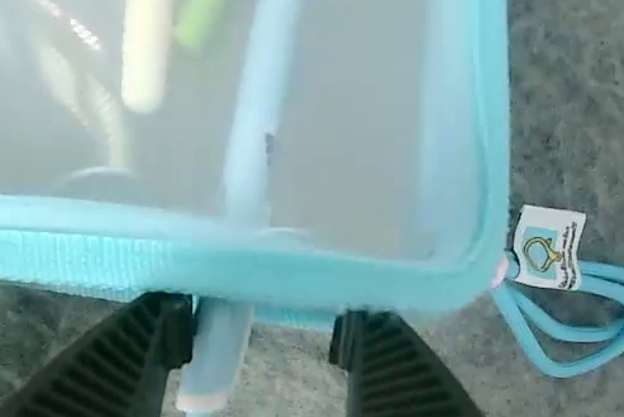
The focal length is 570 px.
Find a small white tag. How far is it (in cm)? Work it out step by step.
Location: (547, 247)
Endpoints: (543, 286), (553, 208)
Size in pixels = sqrt((553 - 543)^2 + (286 - 208)^2) = 79 px
Real size ≈ 3.1 cm
Distance from the camera = focal length * real size / size in pixels = 570 * 3.1 / 79 = 22.4 cm
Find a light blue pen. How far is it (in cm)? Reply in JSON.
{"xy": [214, 372], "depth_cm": 13.0}
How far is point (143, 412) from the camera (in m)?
0.094
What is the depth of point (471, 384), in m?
0.238
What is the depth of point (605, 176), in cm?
21.7
